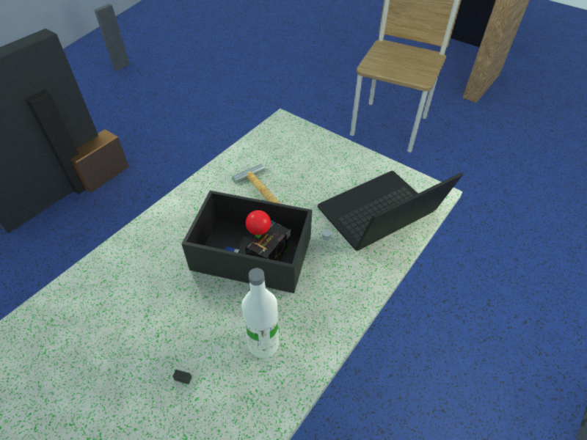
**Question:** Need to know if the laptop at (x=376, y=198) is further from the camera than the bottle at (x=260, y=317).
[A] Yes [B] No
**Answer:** A

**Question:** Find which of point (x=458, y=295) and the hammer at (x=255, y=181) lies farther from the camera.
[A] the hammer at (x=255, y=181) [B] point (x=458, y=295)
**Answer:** B

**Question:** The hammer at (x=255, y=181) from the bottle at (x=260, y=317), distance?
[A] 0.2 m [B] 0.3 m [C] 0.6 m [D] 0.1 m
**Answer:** C

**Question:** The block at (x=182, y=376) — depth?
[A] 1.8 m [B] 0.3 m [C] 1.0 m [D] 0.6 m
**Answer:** C

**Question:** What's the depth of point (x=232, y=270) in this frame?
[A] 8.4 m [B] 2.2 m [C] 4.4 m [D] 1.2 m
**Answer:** D

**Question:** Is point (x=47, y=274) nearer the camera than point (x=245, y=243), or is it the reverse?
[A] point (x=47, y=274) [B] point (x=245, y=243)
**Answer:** B

